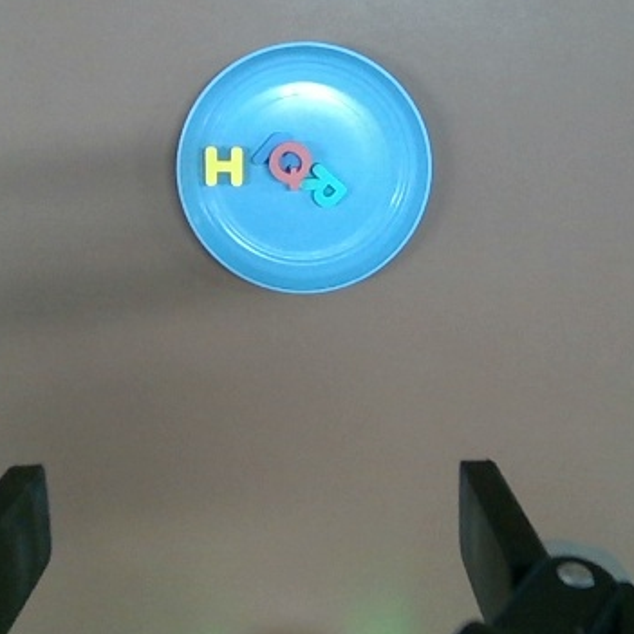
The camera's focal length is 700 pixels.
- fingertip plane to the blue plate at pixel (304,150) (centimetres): 39.5
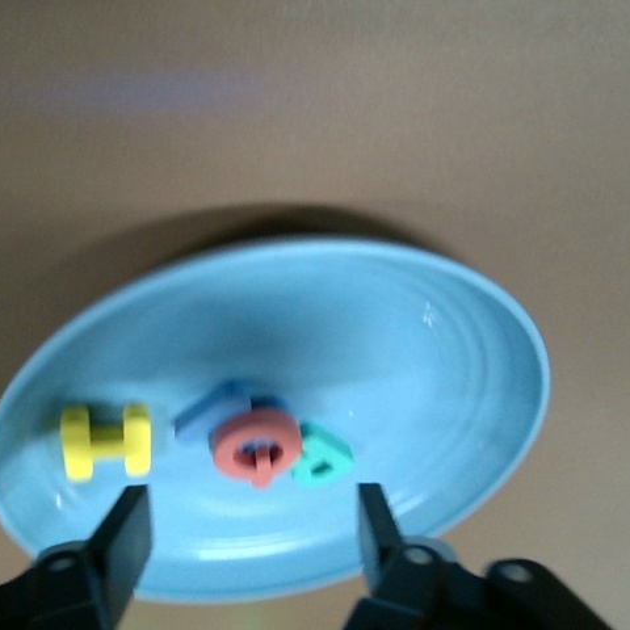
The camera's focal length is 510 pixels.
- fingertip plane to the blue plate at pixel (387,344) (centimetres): 2.2
